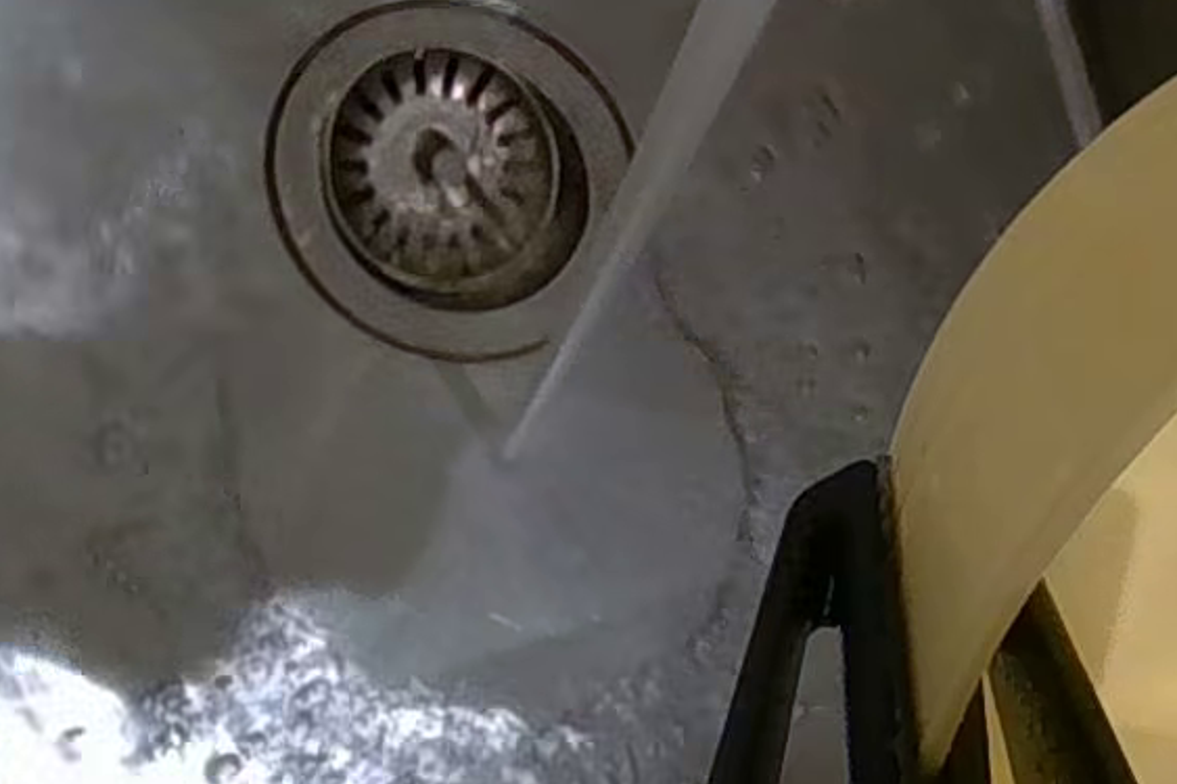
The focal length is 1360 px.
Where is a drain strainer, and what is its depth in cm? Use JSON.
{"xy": [448, 136], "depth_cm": 44.6}
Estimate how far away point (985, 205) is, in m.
0.495
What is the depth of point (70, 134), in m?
0.411
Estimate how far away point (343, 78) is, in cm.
43.7
